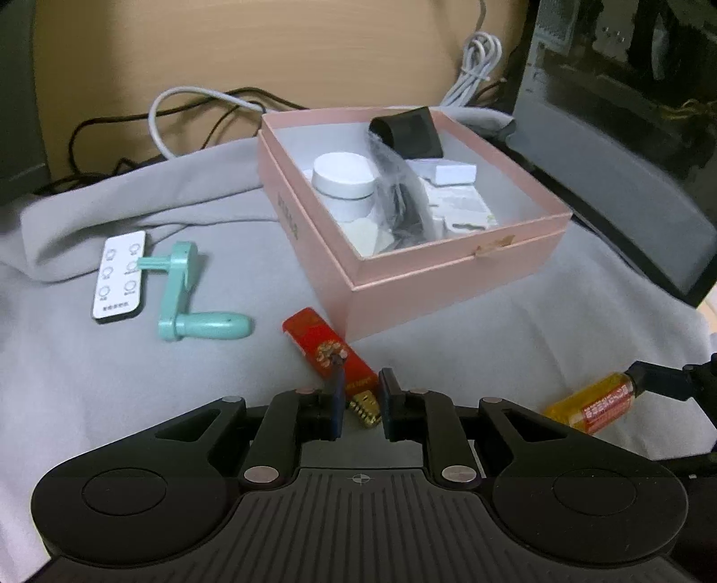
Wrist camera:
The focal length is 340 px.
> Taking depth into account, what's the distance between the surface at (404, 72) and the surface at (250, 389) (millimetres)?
approximately 431 millimetres
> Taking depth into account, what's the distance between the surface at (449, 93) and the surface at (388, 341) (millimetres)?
approximately 390 millimetres
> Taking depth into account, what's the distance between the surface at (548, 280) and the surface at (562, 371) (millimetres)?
approximately 99 millimetres
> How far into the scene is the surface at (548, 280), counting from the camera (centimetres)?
approximately 26.7 centimetres
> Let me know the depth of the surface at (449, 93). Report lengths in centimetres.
approximately 40.3 centimetres
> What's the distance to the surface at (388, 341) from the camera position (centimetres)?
approximately 20.5 centimetres
